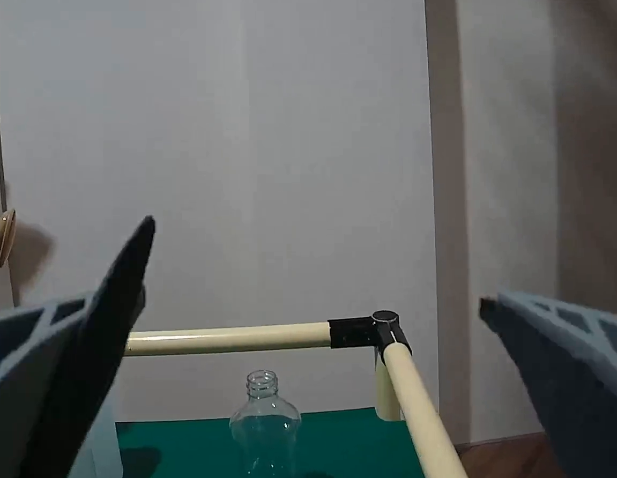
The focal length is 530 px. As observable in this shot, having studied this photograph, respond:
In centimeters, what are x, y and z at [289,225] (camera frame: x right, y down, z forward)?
(-5.3, -3.0, 144.1)

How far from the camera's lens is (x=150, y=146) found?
5.111 feet

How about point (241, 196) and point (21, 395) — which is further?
point (241, 196)

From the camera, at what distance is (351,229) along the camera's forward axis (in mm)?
1450

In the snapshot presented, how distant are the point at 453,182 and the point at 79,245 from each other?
1.18m

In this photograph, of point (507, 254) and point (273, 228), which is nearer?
point (273, 228)

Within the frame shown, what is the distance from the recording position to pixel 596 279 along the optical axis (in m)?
1.72

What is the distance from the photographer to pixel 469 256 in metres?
1.68

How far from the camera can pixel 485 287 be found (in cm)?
170.7

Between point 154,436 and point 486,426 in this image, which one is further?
point 486,426

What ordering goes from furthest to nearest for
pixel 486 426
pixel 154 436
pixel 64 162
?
1. pixel 486 426
2. pixel 64 162
3. pixel 154 436

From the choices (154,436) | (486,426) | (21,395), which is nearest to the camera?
(21,395)

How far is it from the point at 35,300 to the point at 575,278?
175.4cm

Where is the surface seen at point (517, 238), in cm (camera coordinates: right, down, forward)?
(67.7, 1.3, 168.0)

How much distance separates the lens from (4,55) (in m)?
1.48

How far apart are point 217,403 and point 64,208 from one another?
29.64 inches

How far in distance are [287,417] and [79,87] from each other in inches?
54.52

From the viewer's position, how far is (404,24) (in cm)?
133.7

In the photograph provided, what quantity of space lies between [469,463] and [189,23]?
5.350ft

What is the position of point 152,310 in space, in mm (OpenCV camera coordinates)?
(-486, 230, 1667)

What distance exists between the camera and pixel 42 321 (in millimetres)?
89

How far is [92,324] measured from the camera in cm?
9.4
